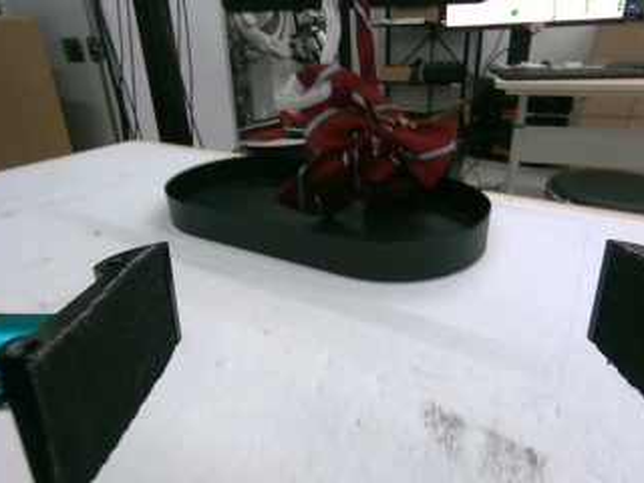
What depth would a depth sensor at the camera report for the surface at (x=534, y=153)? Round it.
1.8 metres
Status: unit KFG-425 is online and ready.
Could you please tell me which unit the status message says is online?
The unit online is KFG-425.
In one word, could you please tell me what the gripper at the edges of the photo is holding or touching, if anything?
Nothing
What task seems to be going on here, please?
Handling fabric at a tray
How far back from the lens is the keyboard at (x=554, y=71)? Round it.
1.4 metres
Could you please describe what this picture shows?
A dark red striped piece of fabric is bunched up at a black oval tray on a white tabletop, seen between two dark gripper fingers, with a cluttered workspace behind.
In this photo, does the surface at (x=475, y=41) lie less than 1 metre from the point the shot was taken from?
No
